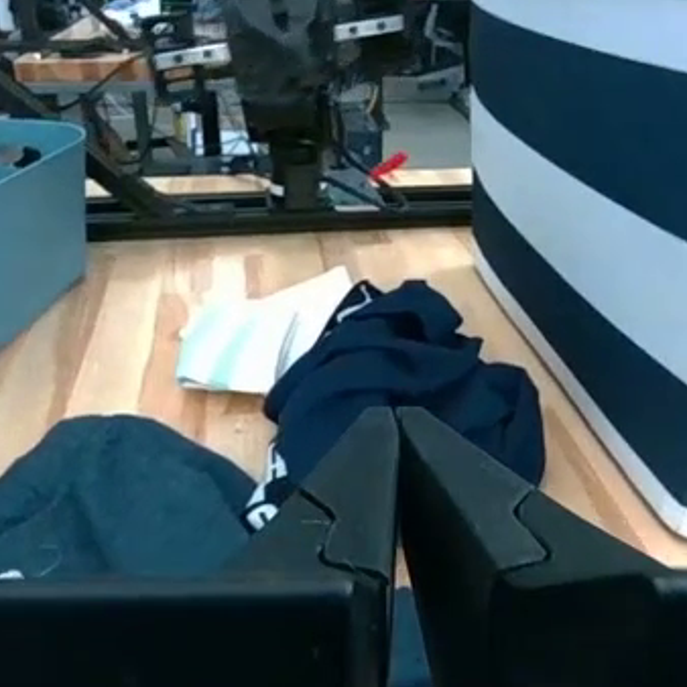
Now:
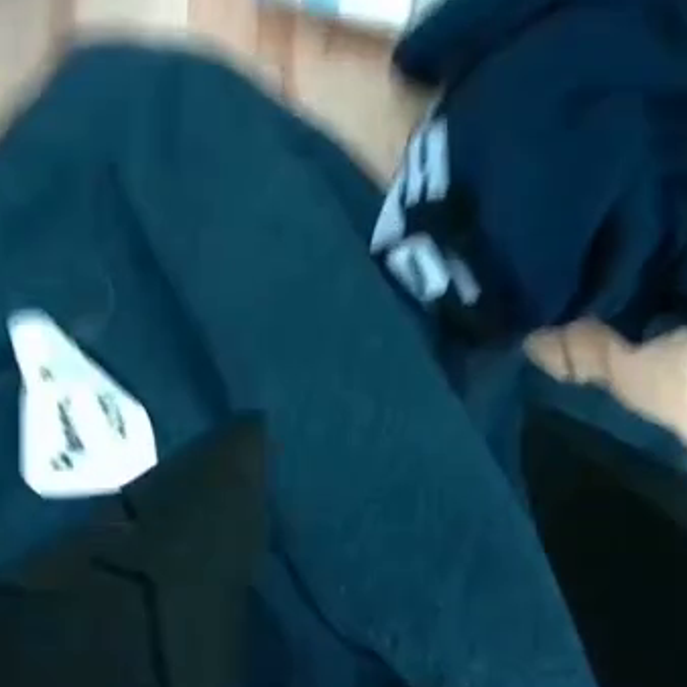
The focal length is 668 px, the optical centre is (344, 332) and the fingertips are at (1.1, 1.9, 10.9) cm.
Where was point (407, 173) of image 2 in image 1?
[267, 469]
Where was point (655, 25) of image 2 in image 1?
[392, 358]
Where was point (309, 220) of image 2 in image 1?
[198, 502]
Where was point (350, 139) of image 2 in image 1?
[238, 460]
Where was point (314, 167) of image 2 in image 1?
[205, 473]
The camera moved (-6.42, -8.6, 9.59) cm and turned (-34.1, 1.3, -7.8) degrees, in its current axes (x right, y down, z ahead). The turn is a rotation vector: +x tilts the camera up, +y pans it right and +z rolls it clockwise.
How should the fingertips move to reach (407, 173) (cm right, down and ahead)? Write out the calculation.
Match in image 1: (267, 469)
Lens distortion: small
Corrected for the turn = (267, 469) rotated by (34.1, -1.3, 7.8) degrees = (256, 42)
Parallax in x = 256 - 407 = -151 px
Pixels from centre = 256 - 344 = -88 px
Depth = (focal length * move right - pixels from centre * move ahead) / parallax = (668 * (-6.42) - (-88) * 9.59) / (-151) = (-4288.56 - (-843.92)) / (-151) = -3444.64 / (-151) = 22.8 cm
Right of the camera = (x - centre x) * depth / focal length = (407 - 344) * 22.8 / 668 = 2.2 cm
Down from the camera = (y - centre y) * depth / focal length = (173 - 332) * 22.8 / 668 = -5.4 cm
From the fingertips = (right, down, depth) - fingertips = (2.2, -5.4, 22.8) - (1.1, 1.9, 10.9) = (1.1, -7.3, 11.9) cm
Would closing now pinch that exact spot? no
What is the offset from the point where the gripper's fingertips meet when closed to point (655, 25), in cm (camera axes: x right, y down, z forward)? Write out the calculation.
Match in image 1: (392, 358)
Lens distortion: small
Corrected for the turn = (392, 358) rotated by (34.1, -1.3, 7.8) degrees = (410, -74)
Parallax in x = 410 - 655 = -245 px
Pixels from centre = 410 - 344 = 66 px
Depth = (focal length * move right - pixels from centre * move ahead) / parallax = (668 * (-6.42) - 66 * 9.59) / (-245) = (-4288.56 - 632.94) / (-245) = -4921.5 / (-245) = 20.1 cm
Right of the camera: about 9.5 cm
Down from the camera: about -9.4 cm
From the fingertips = (right, down, depth) - fingertips = (9.5, -9.4, 20.1) - (1.1, 1.9, 10.9) = (8.4, -11.3, 9.2) cm
Would closing now pinch that exact spot? no
